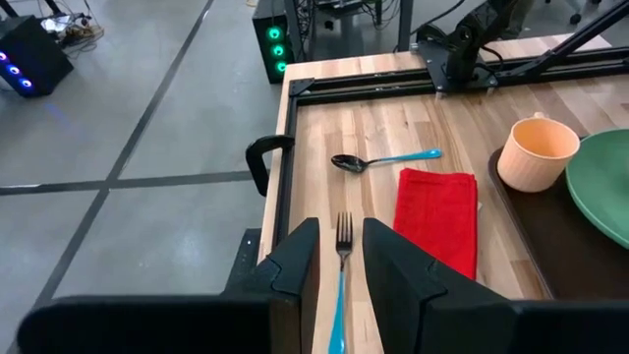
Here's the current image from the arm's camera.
**For this image, determine the depth of the spot at pixel (219, 226).
Options: 316.4 centimetres | 157.2 centimetres**
157.2 centimetres

**Estimate how far from the lens the spot at pixel (308, 145) is.
Options: 39.3 centimetres | 64.3 centimetres | 105.2 centimetres**
64.3 centimetres

**Out of the spot at pixel (438, 55) and the spot at pixel (90, 147), which is closer in?
Options: the spot at pixel (438, 55) | the spot at pixel (90, 147)**
the spot at pixel (438, 55)

